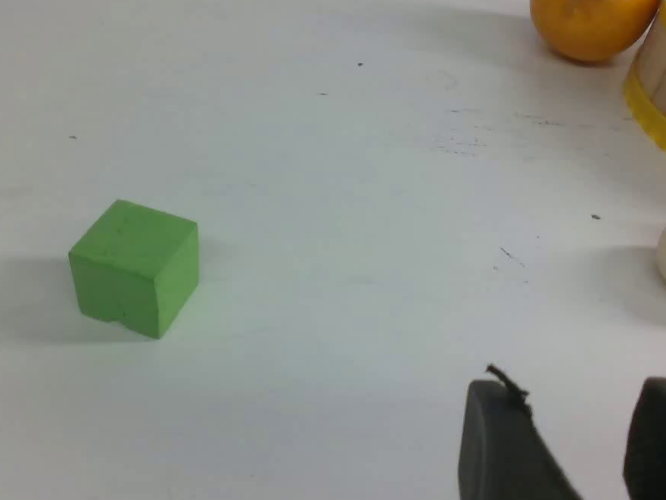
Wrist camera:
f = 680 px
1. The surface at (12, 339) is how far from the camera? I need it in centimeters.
Maybe 26.0 cm.
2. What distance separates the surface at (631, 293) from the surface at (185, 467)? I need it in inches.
It comes to 8.5 in.
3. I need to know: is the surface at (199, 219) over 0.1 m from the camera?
yes
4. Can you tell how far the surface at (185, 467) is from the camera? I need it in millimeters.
Estimated at 231 mm.
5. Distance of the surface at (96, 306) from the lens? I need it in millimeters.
Looks like 267 mm.
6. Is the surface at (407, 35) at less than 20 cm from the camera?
no
